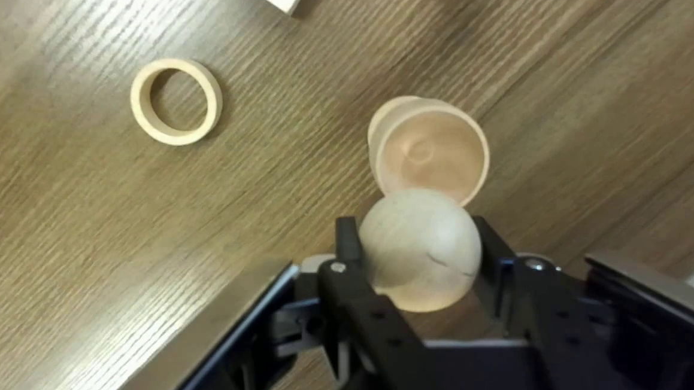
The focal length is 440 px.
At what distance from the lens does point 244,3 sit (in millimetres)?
209

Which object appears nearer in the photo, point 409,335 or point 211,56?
point 409,335

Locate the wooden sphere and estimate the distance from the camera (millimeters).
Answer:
(420, 248), 139 millimeters

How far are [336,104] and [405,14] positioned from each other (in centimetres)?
5.5

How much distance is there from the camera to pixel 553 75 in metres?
0.23

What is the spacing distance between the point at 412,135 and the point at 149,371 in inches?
5.16

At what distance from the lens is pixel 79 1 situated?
20.6cm

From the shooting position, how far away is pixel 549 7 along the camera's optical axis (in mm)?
215

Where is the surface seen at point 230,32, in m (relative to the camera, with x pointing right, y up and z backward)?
(-0.057, 0.079, -0.213)

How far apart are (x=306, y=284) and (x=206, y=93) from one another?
12.4 centimetres

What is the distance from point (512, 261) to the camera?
13.2 centimetres

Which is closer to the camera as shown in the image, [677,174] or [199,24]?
[199,24]

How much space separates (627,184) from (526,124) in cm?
7.0

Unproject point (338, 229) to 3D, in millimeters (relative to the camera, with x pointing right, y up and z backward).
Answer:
(-3, -12, -153)

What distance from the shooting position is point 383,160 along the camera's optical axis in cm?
17.9

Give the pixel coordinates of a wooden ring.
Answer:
(176, 139)

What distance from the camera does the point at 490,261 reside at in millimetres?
142

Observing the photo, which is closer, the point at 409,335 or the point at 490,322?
the point at 409,335

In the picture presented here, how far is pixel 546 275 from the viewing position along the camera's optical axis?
0.12 meters
